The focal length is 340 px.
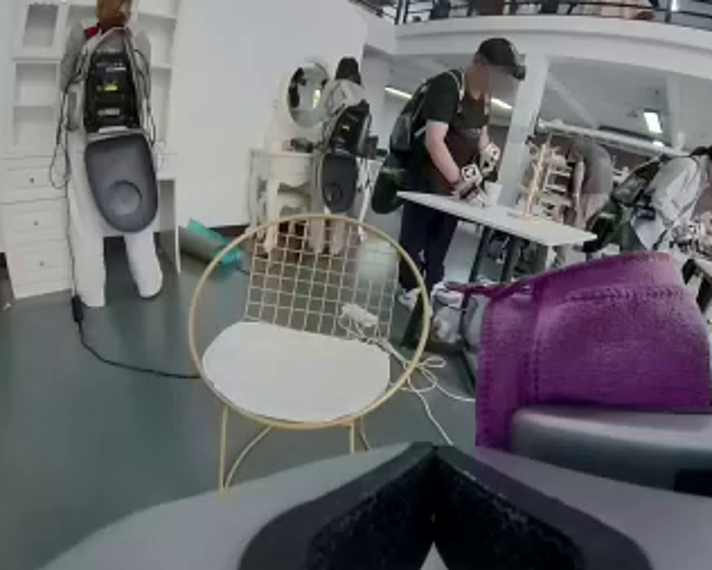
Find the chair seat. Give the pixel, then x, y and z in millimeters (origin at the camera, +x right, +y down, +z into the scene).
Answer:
(298, 372), at (-128, 191, 744)

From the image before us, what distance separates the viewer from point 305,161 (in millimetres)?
2540

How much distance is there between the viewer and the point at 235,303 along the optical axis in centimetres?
186.9

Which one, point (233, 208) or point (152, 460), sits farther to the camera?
point (233, 208)

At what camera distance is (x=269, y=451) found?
1042 millimetres

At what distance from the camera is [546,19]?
2.892 metres

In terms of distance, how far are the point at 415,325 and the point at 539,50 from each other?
12.467 feet

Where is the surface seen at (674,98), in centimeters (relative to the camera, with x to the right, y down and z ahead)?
(374.9, -236.3, 269.1)

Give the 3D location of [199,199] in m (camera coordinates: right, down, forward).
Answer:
(-1.201, -0.640, 2.531)

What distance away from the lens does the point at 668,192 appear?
1.309 m

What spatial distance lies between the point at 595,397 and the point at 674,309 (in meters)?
0.044

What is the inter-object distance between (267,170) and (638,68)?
382.9 cm

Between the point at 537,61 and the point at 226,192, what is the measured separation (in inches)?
144.19

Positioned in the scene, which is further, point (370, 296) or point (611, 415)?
point (370, 296)

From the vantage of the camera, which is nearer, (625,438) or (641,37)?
(625,438)

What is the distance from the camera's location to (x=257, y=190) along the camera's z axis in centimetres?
271.8

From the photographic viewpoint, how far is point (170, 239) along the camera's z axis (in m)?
2.199

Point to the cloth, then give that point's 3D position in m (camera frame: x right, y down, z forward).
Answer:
(595, 343), at (0.084, 0.021, 0.100)

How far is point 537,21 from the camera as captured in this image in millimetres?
2978
